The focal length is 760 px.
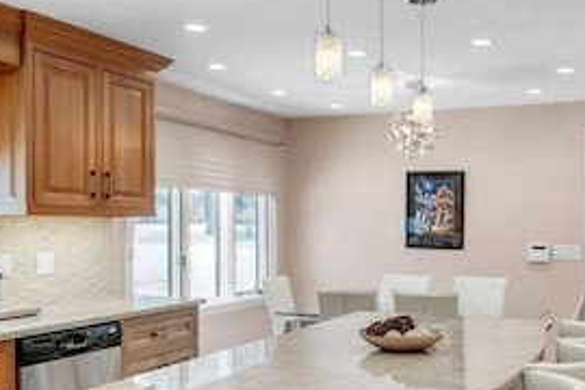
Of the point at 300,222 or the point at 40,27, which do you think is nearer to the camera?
the point at 40,27

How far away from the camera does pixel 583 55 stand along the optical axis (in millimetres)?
4496

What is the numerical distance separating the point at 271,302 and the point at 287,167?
2.23 m

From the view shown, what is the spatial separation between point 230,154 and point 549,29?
2.97m

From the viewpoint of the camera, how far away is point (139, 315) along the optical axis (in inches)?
151

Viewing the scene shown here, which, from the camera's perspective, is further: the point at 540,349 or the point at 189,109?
the point at 189,109

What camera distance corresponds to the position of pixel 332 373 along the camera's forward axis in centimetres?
230

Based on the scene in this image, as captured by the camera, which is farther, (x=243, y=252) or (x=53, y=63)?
(x=243, y=252)

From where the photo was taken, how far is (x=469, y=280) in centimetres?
530

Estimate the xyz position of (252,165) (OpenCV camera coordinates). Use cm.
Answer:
(-33, -24, 654)

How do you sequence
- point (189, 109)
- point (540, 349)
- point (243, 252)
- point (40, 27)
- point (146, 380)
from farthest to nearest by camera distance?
1. point (243, 252)
2. point (189, 109)
3. point (40, 27)
4. point (540, 349)
5. point (146, 380)

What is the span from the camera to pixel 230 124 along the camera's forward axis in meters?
6.12

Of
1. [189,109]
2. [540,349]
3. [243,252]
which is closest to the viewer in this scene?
[540,349]

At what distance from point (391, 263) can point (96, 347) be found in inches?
143

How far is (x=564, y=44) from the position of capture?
4.24 meters

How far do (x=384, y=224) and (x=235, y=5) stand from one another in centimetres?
348

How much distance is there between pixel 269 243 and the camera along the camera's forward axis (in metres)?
6.95

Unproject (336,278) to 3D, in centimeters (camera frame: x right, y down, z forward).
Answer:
(41, 77, 688)

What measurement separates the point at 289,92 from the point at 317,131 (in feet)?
4.10

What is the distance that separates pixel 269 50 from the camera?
4.50 metres

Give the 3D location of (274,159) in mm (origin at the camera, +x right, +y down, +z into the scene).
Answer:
(-158, -316, 6916)

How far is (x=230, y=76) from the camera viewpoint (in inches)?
207

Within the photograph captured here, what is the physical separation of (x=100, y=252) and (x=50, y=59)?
1.29 m
